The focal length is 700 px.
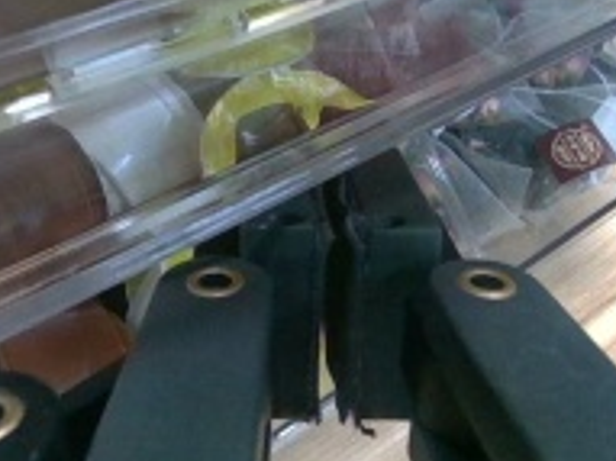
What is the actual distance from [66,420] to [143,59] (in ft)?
0.295

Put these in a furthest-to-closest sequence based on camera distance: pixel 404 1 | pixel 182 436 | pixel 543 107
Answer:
1. pixel 543 107
2. pixel 404 1
3. pixel 182 436

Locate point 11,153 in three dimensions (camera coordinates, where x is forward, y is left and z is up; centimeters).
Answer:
(11.5, 5.0, 1.3)

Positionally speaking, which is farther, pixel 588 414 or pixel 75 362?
pixel 75 362

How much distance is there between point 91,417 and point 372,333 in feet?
0.111

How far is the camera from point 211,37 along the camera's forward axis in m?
0.146

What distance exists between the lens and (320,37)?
15.8 centimetres

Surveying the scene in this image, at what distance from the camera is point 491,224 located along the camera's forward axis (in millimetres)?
214

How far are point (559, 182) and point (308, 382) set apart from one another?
160 mm

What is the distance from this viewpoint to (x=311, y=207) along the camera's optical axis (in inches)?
3.50

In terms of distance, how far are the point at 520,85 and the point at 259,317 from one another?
0.197 m

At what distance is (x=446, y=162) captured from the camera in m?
0.224

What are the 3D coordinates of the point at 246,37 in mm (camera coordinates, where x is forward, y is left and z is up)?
(149, 13, 42)

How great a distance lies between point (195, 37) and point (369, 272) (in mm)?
81

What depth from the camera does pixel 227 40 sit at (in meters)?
0.147

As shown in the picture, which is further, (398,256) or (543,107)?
(543,107)

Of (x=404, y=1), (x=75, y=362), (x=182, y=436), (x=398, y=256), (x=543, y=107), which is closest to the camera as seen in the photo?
(x=182, y=436)

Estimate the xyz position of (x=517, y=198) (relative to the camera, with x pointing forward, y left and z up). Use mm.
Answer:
(220, -64, 10)

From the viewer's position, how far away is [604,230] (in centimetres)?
31.5

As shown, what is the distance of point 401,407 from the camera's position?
8.8 cm

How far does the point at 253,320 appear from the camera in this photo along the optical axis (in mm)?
72

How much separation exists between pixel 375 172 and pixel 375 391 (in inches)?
1.12
